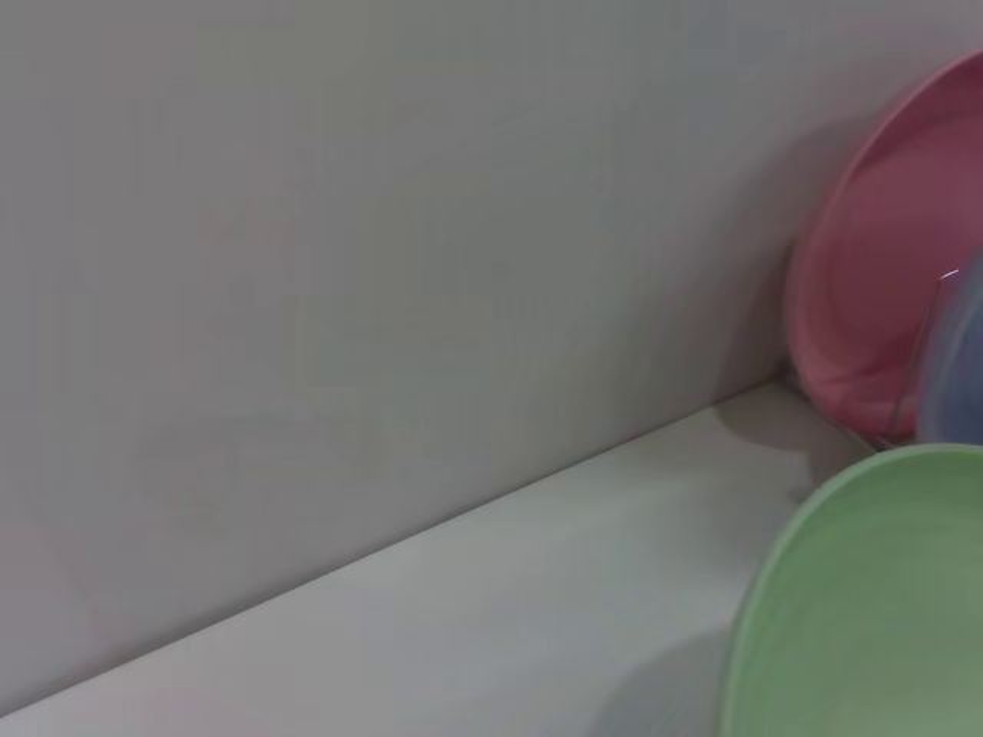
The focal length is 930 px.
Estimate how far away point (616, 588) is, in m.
0.44
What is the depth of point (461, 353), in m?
0.42
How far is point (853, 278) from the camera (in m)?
0.46
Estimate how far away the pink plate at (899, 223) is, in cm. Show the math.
Physical size ≈ 16.9 cm
Edge pixels: (826, 411), (961, 60)
Size in pixels = √((961 - 826)² + (411 - 60)²) = 376 px
Depth = focal length · physical size / size in pixels = 930 · 16.9 / 376 = 41.8 cm
